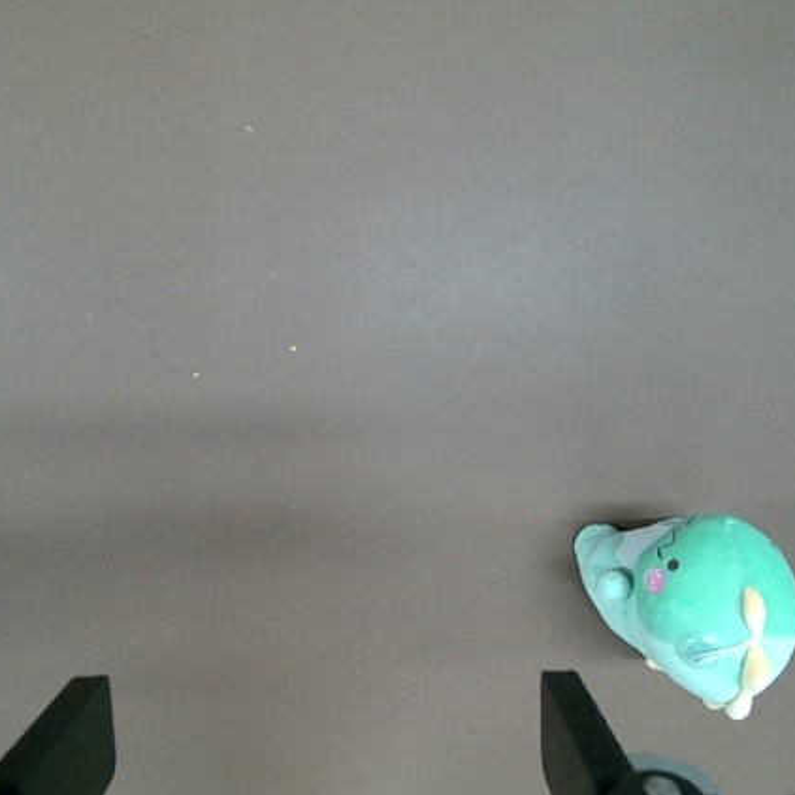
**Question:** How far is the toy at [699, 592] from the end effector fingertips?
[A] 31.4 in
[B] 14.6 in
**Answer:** B

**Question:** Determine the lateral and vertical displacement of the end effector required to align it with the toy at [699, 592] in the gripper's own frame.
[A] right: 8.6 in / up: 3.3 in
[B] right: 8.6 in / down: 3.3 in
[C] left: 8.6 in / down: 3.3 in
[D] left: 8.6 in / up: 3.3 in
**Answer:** B

